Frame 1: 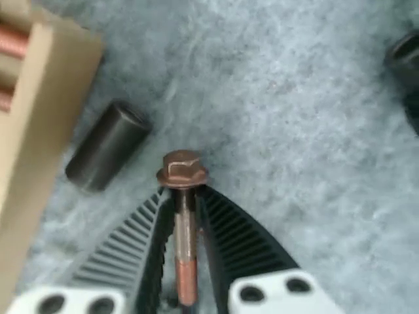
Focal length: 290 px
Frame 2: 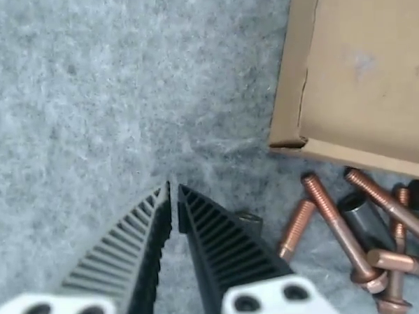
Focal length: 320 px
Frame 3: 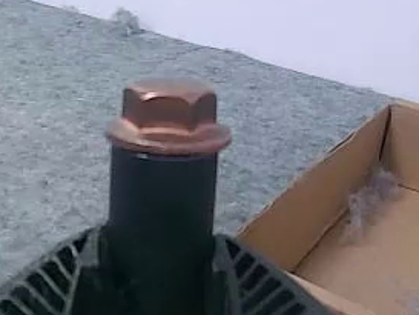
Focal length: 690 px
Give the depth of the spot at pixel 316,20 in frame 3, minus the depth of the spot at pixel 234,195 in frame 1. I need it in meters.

0.342 m

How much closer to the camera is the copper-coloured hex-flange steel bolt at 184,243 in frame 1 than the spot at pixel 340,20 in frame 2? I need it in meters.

0.046 m

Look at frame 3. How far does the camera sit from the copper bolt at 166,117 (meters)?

0.111 m

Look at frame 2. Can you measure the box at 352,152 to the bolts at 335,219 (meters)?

0.051 m

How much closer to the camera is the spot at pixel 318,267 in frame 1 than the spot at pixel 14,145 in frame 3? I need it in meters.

0.220 m

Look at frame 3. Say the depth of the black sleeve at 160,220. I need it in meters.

0.113 m

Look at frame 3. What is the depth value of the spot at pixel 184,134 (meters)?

0.111 m

